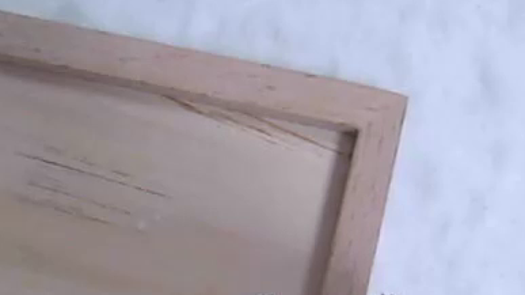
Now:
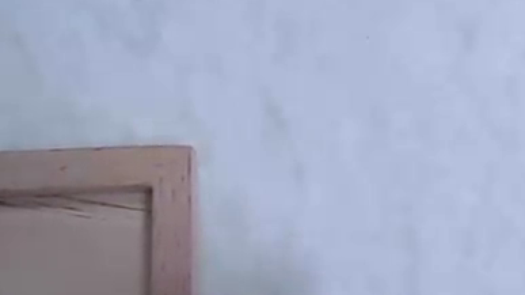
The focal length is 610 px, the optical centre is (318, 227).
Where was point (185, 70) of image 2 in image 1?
[407, 13]
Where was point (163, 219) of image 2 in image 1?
[357, 165]
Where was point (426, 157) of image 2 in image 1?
out of view
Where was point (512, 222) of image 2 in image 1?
out of view
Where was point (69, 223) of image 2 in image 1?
[258, 146]
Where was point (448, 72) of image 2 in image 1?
out of view
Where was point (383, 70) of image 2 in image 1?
out of view
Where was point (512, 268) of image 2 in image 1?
out of view
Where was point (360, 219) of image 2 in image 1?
out of view
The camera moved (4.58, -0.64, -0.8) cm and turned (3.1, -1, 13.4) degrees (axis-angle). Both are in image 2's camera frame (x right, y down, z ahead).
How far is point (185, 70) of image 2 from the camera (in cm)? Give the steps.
Same point in image 1: (407, 13)
Lens distortion: small
Without the rotation = (407, 13) rotated by (-3.1, 1, -13.4) degrees = (369, 33)
Parallax in x = 369 - 185 = 184 px
Pixels from centre = 369 - 318 = 51 px
Depth = (focal length * move right - pixels from centre * move ahead) / parallax = (610 * 4.58 - 51 * (-0.8)) / 184 = (2793.8 - (-40.8)) / 184 = 2834.6 / 184 = 15.4 cm
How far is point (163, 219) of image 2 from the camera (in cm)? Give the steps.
Same point in image 1: (357, 165)
Lens distortion: small
Without the rotation = (357, 165) rotated by (-3.1, 1, -13.4) degrees = (356, 189)
Parallax in x = 356 - 163 = 193 px
Pixels from centre = 356 - 318 = 38 px
Depth = (focal length * move right - pixels from centre * move ahead) / parallax = (610 * 4.58 - 38 * (-0.8)) / 193 = (2793.8 - (-30.4)) / 193 = 2824.2 / 193 = 14.6 cm
